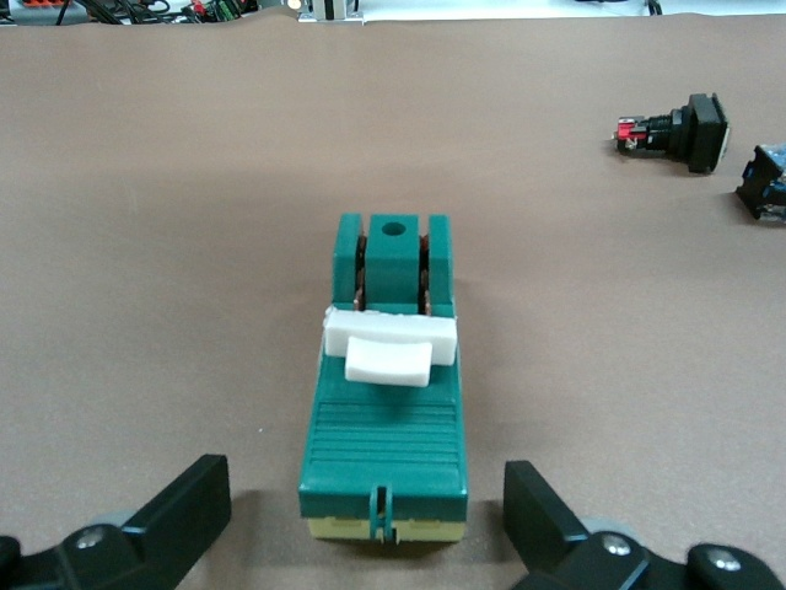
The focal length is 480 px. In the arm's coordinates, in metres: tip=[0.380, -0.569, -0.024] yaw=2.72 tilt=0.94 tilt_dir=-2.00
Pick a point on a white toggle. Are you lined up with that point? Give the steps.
White toggle: pixel (388, 347)
Spot straight below the gripper: (366, 480)
Gap right in the picture: about 0.009 m
Gap up in the picture: about 0.009 m
Picture right, in the arm's axes = (cos(yaw), sin(yaw)) = (cos(2.72), sin(2.72)) = (-0.912, 0.409)
Picture up, in the arm's axes = (-sin(yaw), cos(yaw)) = (-0.409, -0.912)
Move = gap right * picture right + gap up * picture up = 0.009 * (-0.912, 0.409) + 0.009 * (-0.409, -0.912) = (-0.012, -0.005) m
Target = tip + move = (0.380, -0.569) + (-0.012, -0.005) = (0.368, -0.574) m
Length of the move = sqrt((-0.012)^2 + (-0.005)^2) = 0.013 m
Lined up (within 0.02 m)? 0.013 < 0.02, so yes
